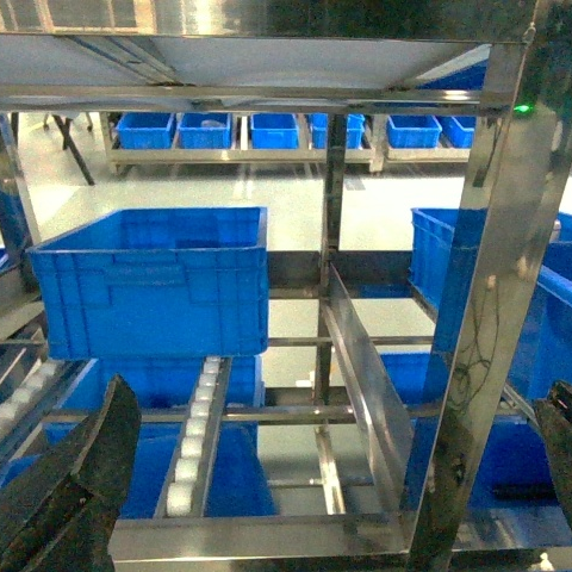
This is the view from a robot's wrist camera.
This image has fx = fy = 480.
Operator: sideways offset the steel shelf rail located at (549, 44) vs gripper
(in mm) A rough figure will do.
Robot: Right: 100 millimetres.
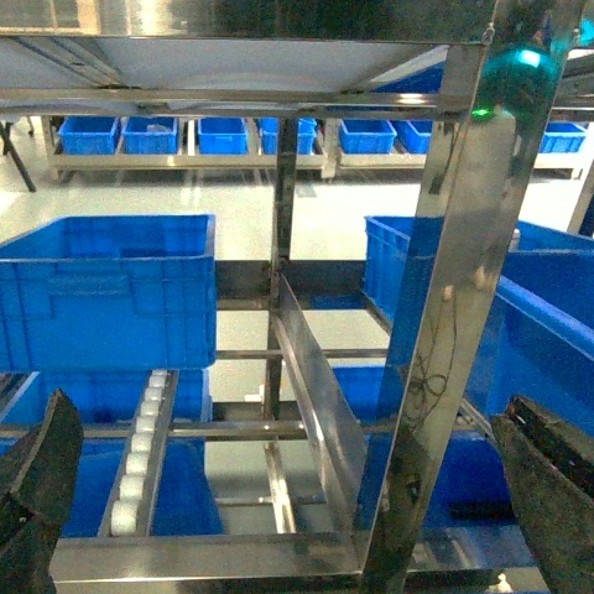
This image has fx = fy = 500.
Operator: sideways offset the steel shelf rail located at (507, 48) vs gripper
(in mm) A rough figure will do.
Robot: Right: 100 millimetres.
